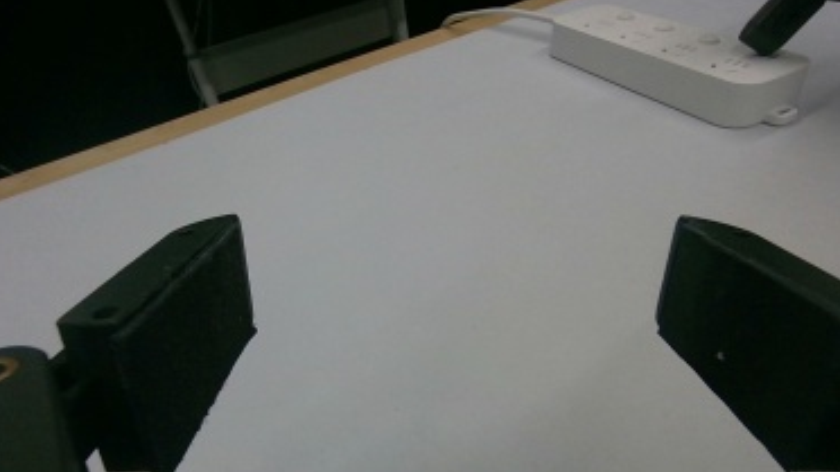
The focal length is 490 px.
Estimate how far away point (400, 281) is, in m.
0.26
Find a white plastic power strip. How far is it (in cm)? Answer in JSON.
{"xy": [678, 64], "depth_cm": 34.3}
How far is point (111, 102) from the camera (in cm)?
146.5
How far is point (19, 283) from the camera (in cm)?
29.4
